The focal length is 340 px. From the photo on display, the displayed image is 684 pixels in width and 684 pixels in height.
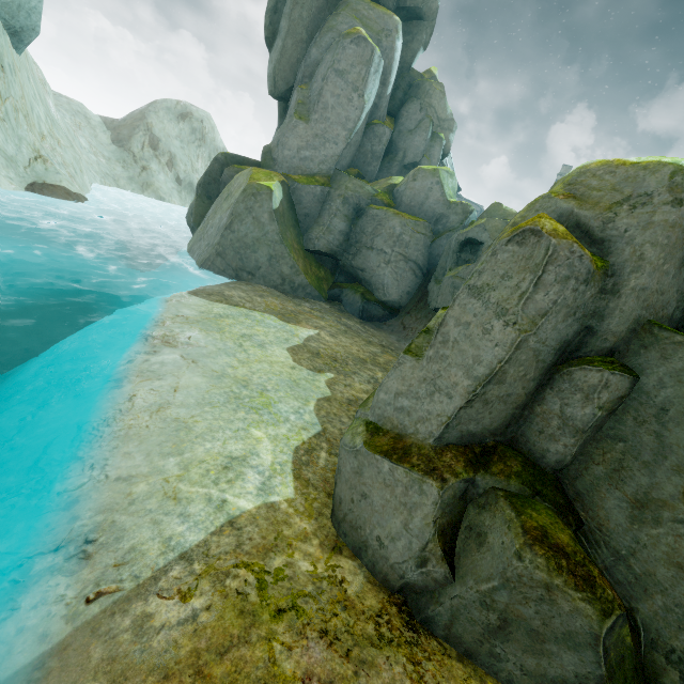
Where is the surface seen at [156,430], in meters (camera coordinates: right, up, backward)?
(-3.23, -1.53, -5.95)

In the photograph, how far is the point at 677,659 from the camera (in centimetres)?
314

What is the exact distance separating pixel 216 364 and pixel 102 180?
39513 mm

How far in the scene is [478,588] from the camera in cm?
348

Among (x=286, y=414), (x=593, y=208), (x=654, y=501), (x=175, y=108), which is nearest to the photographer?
(x=654, y=501)

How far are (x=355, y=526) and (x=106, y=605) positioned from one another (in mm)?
2845

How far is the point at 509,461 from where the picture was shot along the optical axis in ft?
13.8

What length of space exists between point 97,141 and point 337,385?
47949 millimetres

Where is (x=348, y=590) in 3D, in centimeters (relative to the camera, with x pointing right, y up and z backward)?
(8, -295, -407)

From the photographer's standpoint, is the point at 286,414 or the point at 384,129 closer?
the point at 286,414

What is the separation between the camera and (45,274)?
18.6 m

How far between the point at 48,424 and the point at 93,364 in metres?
2.13

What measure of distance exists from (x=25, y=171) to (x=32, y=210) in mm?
3550

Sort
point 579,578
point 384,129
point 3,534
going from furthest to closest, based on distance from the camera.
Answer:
point 384,129
point 3,534
point 579,578

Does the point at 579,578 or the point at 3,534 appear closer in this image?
the point at 579,578

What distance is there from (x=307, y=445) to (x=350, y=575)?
9.17 feet

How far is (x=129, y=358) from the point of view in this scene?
318 inches

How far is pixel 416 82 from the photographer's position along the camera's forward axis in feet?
77.5

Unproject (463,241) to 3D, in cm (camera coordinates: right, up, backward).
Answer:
(541, 451, -1527)

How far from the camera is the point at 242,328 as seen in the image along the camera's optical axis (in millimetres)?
11477

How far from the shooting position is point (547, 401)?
13.6ft

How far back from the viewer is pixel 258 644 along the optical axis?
3.23 meters
